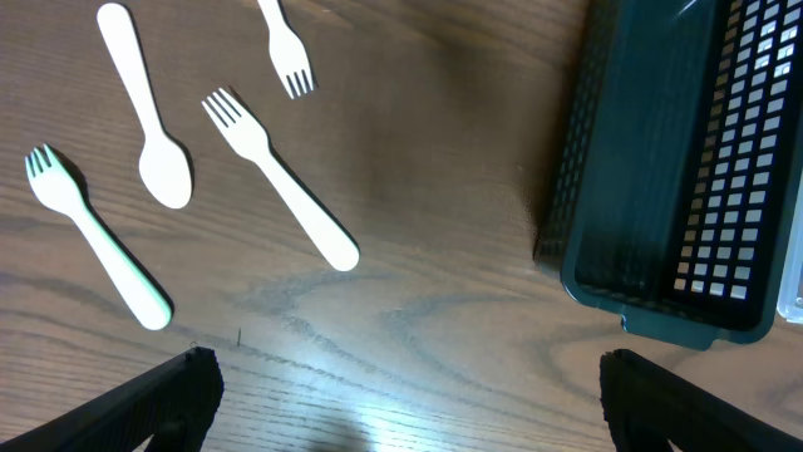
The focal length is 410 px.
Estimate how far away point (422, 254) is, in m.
0.308
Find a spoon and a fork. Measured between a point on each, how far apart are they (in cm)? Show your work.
Spoon: pixel (163, 158), depth ≈ 29.6 cm
Fork: pixel (54, 186), depth ≈ 28.7 cm
Offset in the image plane ≈ 7.6 cm
Depth offset = 29.6 - 28.7 = 0.9 cm
Total distance = √(offset in the image plane² + depth offset²) = √(7.6² + 0.9²) = 7.7 cm
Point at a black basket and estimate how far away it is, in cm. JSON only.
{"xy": [668, 225], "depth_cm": 31.5}
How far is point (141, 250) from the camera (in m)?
0.295
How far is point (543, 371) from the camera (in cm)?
30.9
